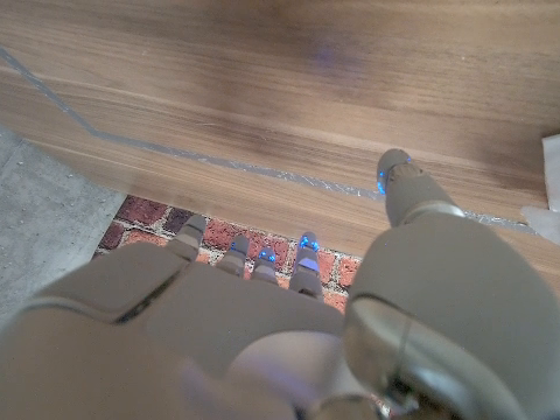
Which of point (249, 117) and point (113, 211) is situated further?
point (113, 211)

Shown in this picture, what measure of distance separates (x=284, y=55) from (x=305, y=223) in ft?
0.94

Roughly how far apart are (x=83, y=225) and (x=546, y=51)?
76.1 cm

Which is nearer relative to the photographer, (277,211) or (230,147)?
(230,147)

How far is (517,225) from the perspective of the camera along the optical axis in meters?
0.24

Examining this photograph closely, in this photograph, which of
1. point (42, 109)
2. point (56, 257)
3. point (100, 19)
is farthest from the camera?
point (56, 257)

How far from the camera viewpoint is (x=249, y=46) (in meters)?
0.16

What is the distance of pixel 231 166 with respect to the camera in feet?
1.04

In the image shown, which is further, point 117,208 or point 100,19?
point 117,208

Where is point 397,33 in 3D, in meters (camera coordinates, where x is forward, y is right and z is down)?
(0.128, 0.058, -0.081)

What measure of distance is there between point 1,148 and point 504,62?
25.98 inches

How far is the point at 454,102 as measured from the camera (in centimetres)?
15.0

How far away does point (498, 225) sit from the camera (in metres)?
0.25

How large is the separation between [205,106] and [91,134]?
9.08 inches

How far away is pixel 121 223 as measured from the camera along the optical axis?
23.61 inches

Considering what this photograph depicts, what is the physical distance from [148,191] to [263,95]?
43.0 cm

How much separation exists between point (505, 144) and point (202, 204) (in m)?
0.45

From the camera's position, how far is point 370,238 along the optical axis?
0.40 metres

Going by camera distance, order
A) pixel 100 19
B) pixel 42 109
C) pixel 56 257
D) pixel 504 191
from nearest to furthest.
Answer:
pixel 100 19
pixel 504 191
pixel 42 109
pixel 56 257

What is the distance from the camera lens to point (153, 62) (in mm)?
202

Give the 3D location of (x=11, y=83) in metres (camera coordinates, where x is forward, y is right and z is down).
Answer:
(0.302, -0.292, -0.127)

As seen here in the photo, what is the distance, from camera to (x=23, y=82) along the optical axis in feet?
0.95

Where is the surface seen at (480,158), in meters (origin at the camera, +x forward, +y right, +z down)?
(0.181, 0.144, -0.034)
